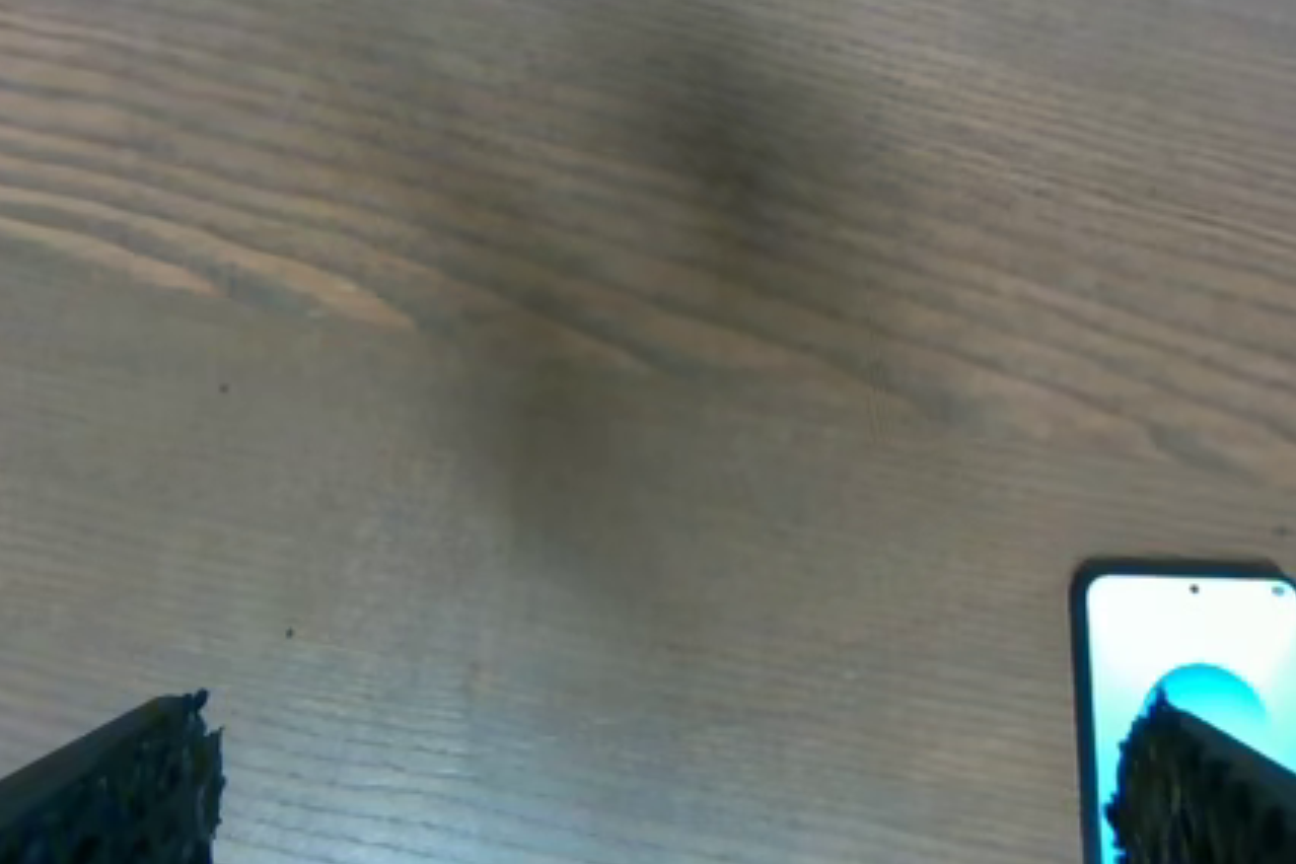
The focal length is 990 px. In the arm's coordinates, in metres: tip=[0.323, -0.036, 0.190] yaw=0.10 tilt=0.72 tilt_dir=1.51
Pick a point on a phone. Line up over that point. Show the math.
Phone: pixel (1194, 634)
Spot straight below the gripper: (573, 697)
Gap right in the picture: about 0.189 m
Gap up in the picture: about 0.019 m
Picture right, in the arm's axes = (cos(yaw), sin(yaw)) = (cos(0.10), sin(0.10)) = (0.995, 0.100)
Picture up, in the arm's axes = (-sin(yaw), cos(yaw)) = (-0.100, 0.995)
Move = gap right * picture right + gap up * picture up = 0.189 * (0.995, 0.100) + 0.019 * (-0.100, 0.995) = (0.186, 0.038) m
Goal = tip + move = (0.323, -0.036) + (0.186, 0.038) = (0.509, 0.002) m
Length of the move = sqrt(0.186^2 + 0.038^2) = 0.190 m
Lined up to begin with (within 0.02 m)? 0.190 >= 0.02, so no
